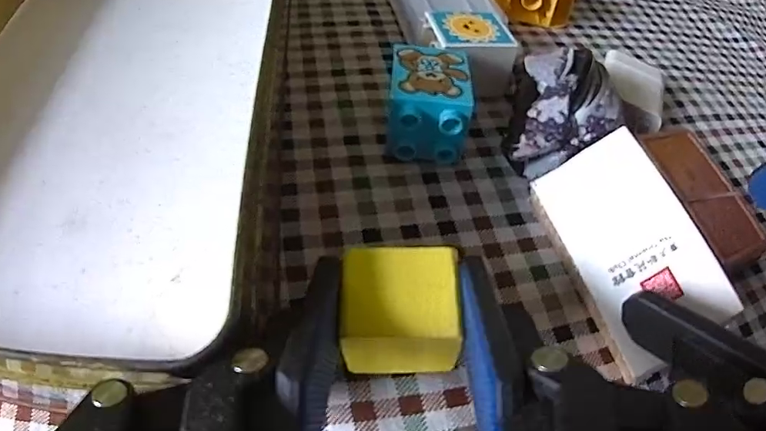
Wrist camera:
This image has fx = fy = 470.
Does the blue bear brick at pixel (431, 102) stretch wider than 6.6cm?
no

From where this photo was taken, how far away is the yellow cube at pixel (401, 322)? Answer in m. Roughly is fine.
0.10m

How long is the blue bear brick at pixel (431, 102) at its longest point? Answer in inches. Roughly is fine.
2in

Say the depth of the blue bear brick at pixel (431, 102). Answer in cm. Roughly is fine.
17cm

